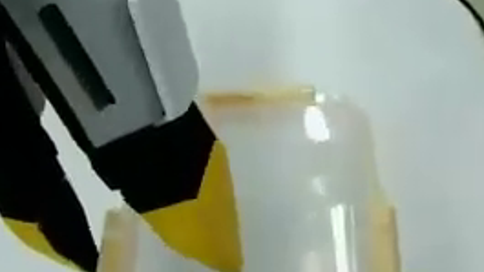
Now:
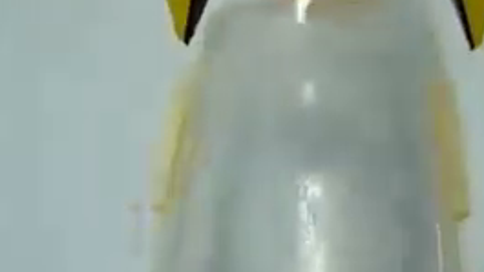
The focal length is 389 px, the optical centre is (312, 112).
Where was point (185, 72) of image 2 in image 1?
hidden
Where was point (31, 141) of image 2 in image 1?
hidden
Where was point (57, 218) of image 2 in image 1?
out of view
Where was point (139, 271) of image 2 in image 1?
out of view
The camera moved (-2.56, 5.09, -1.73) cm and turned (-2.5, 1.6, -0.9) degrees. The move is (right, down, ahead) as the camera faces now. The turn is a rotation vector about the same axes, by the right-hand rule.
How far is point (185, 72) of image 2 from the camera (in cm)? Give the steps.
Match in image 1: hidden, so can't triangulate
Depth ≈ 26.0 cm
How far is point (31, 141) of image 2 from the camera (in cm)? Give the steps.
Match in image 1: hidden, so can't triangulate
Depth ≈ 23.7 cm
